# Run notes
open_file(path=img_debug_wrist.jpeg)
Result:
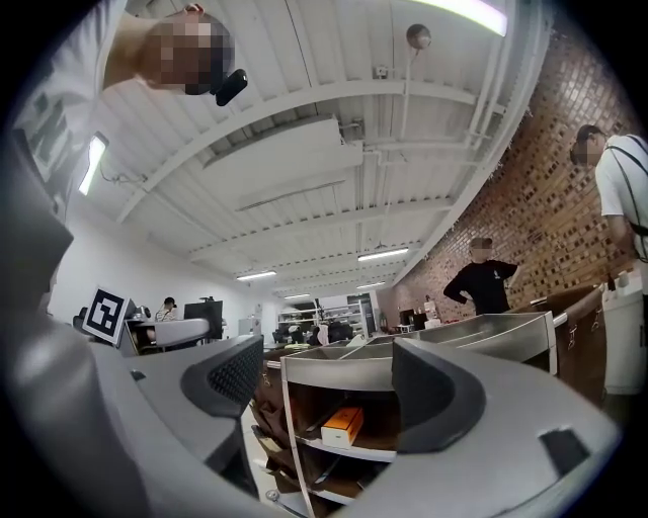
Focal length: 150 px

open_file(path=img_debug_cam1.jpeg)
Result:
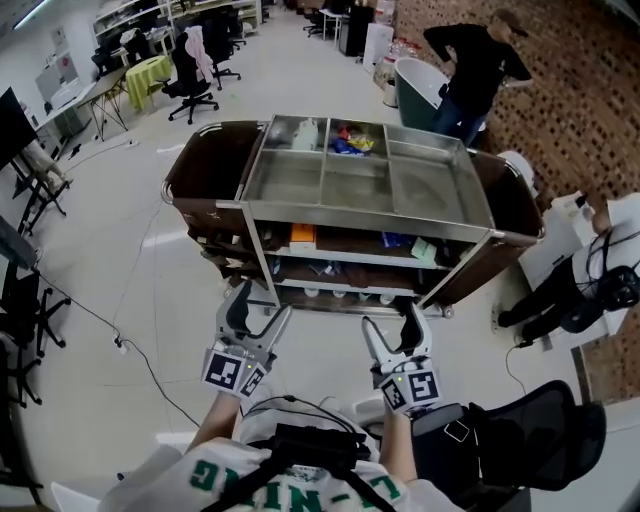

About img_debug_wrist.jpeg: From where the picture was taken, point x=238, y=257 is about 3.64 m away.
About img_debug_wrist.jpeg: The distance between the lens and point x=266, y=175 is 1.41 m.
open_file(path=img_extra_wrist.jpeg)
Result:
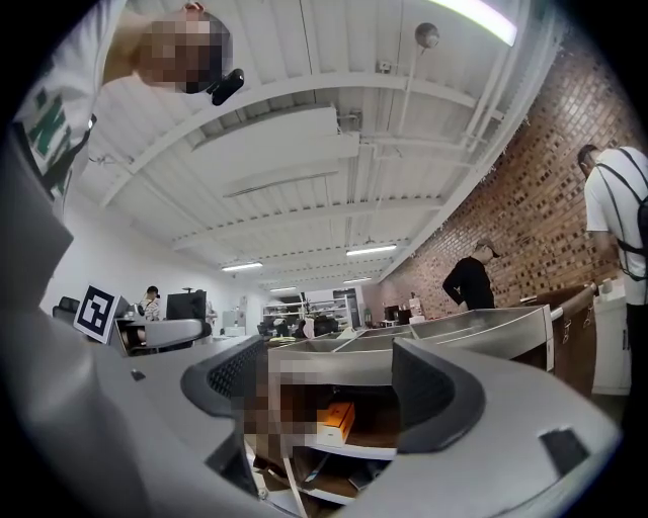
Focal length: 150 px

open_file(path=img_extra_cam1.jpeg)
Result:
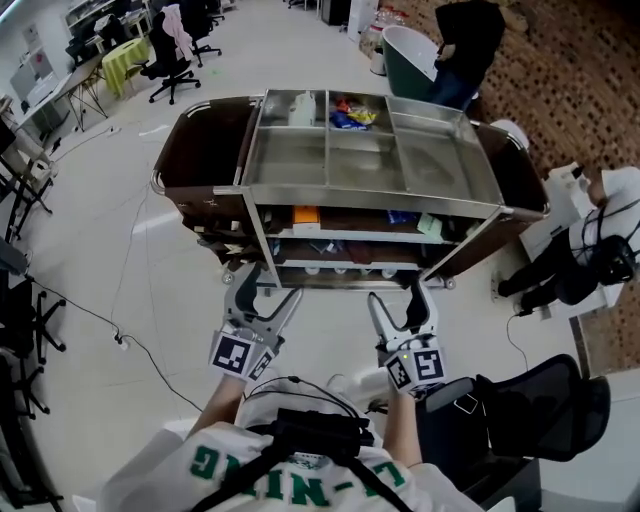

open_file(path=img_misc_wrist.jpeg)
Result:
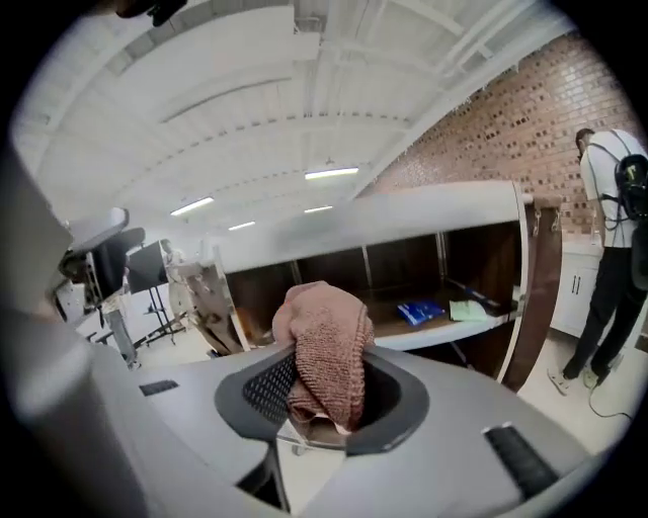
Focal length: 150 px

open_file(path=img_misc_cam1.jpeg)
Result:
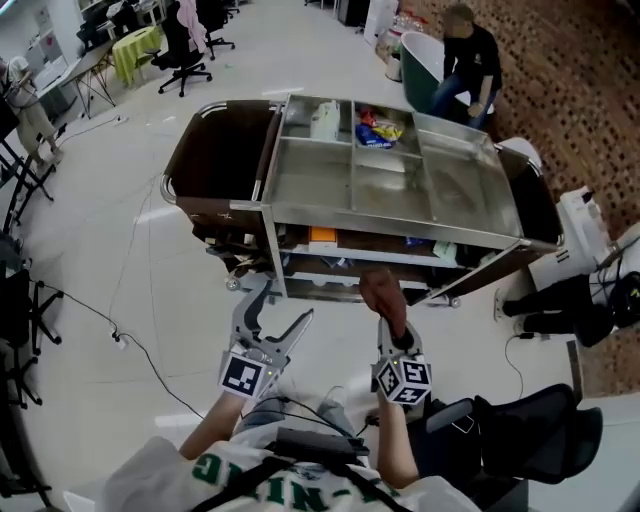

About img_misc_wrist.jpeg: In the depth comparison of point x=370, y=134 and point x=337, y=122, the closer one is point x=337, y=122.
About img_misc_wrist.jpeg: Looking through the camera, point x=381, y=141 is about 2.68 m away.
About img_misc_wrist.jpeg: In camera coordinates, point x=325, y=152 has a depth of 2.91 m.
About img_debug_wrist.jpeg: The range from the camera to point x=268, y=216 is 2.48 m.
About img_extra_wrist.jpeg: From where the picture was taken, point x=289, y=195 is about 2.21 m away.
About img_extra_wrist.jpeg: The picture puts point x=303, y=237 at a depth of 3.51 m.
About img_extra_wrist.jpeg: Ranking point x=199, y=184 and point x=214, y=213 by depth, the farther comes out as point x=214, y=213.
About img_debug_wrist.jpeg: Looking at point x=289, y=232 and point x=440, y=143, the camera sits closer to point x=440, y=143.
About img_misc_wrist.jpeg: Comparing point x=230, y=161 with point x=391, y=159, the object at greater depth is point x=391, y=159.
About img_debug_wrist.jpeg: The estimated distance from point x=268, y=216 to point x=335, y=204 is 1.15 m.
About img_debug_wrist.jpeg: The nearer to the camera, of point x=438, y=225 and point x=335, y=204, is point x=335, y=204.
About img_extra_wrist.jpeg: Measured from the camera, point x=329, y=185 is 2.14 m away.
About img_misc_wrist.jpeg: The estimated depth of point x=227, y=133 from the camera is 1.66 m.
